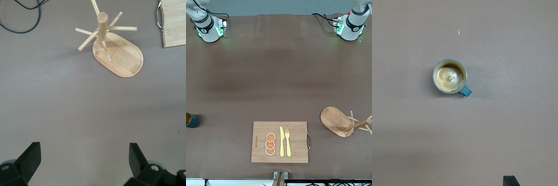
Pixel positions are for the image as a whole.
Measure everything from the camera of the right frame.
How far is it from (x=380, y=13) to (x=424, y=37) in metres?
0.141

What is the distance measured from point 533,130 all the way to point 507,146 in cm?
8.7

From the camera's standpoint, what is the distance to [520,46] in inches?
25.60

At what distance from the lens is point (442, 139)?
24.89 inches

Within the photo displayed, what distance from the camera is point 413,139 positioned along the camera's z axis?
2.056 ft

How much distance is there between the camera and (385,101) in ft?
2.043

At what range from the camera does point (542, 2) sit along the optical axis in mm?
656

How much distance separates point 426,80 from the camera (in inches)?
24.85

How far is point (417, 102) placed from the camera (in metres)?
0.629

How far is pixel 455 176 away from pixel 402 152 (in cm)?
16.0

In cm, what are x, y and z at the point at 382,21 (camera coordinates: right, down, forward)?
(-22.8, -19.8, 62.5)

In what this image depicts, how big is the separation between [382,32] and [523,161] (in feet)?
1.747

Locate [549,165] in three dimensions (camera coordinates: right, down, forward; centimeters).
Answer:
(23.8, 20.4, 65.2)

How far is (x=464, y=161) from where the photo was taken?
2.086ft
